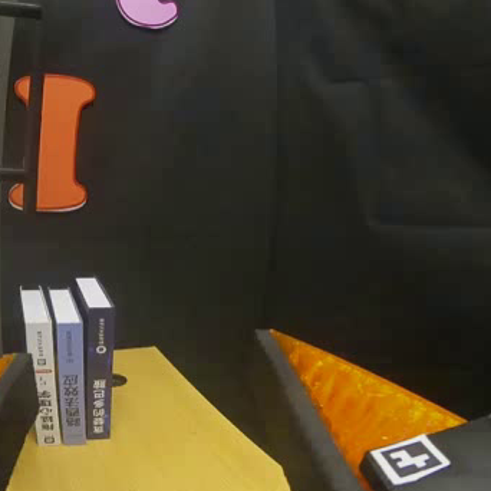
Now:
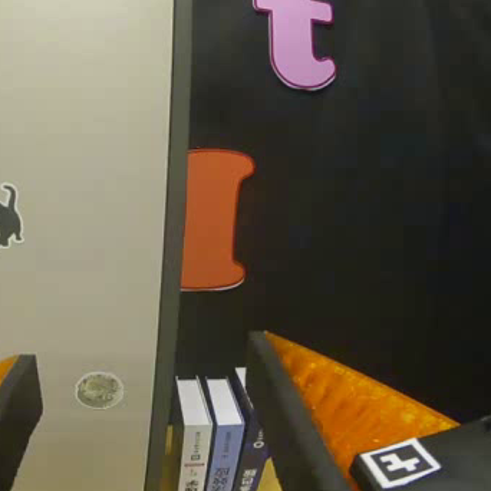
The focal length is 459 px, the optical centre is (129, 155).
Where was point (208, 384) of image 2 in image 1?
[50, 290]
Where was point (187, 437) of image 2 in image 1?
[30, 337]
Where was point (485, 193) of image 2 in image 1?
[321, 130]
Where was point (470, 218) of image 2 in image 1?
[306, 154]
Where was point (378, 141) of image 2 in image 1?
[215, 79]
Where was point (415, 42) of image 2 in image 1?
out of view
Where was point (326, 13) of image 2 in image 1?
out of view
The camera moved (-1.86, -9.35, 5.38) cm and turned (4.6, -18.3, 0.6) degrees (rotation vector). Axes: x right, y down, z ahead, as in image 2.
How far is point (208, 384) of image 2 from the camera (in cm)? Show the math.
Match in image 1: (50, 290)
Lens distortion: too large to triangulate
Depth: about 61.9 cm
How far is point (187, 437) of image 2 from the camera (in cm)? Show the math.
Match in image 1: (30, 337)
Lens distortion: too large to triangulate
Depth: about 48.1 cm
